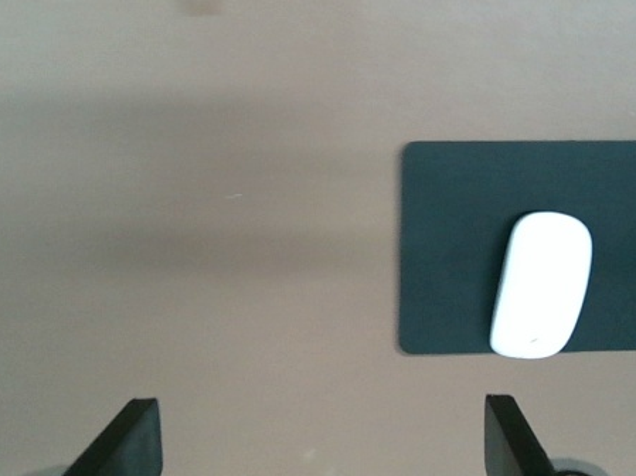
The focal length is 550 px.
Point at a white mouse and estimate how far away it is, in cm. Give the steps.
Location: (548, 248)
Opposite edges: (528, 357), (558, 213)
Span in the image = √((558 - 528)² + (357 - 213)²) = 147 px
Physical span ≈ 10.9 cm
Depth = focal length · physical span / span in the image = 550 · 10.9 / 147 = 40.8 cm
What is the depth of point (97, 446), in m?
0.122
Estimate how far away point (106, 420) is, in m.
0.419
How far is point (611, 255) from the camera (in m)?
0.399
